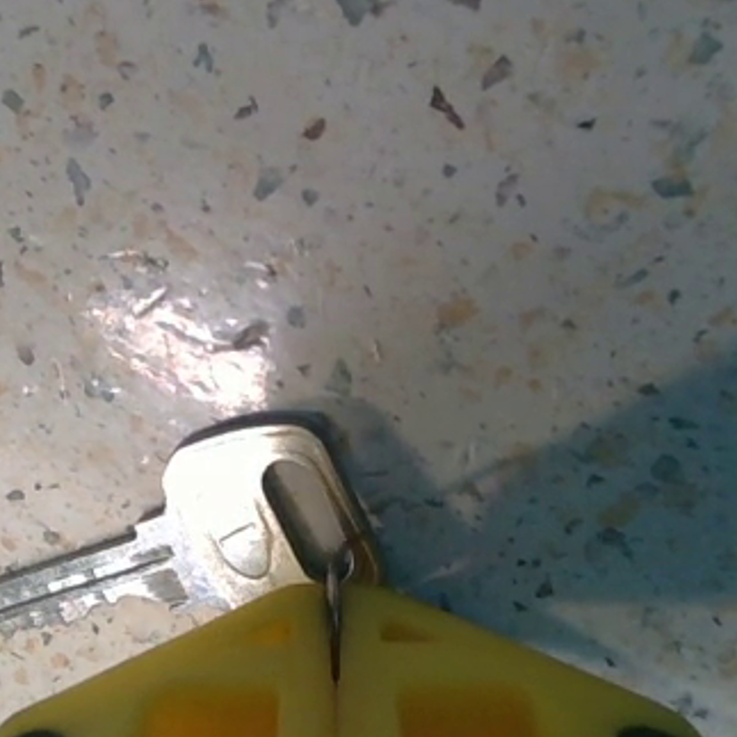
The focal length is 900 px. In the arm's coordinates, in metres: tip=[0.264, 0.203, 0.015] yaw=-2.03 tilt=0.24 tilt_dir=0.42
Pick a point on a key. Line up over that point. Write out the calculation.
Key: pixel (190, 548)
Where the gripper would land: (348, 598)
Offset right in the image: about -0.018 m
Offset up in the image: about 0.005 m
Image right, in the arm's axes = (cos(yaw), sin(yaw)) = (cos(-2.03), sin(-2.03)) = (-0.443, -0.896)
Image up, in the arm's axes = (-sin(yaw), cos(yaw)) = (0.896, -0.443)
Move = offset right * image right + offset up * image up = -0.018 * (-0.443, -0.896) + 0.005 * (0.896, -0.443) = (0.012, 0.014) m
New position = tip + move = (0.264, 0.203) + (0.012, 0.014) = (0.276, 0.217) m
Distance to move = sqrt(0.012^2 + 0.014^2) = 0.018 m
Lined up before moving (within 0.02 m)? 0.018 < 0.02, so yes
